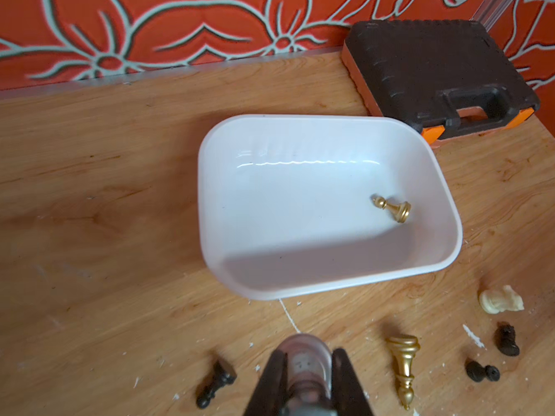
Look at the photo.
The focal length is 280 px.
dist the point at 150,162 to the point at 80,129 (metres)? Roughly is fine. 0.08 m
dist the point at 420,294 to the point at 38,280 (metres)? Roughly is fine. 0.36 m
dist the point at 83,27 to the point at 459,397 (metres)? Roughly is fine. 0.52 m
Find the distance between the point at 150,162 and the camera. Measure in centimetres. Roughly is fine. 31 cm
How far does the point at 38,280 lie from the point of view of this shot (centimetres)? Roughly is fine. 25 cm
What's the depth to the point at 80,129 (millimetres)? 315 mm
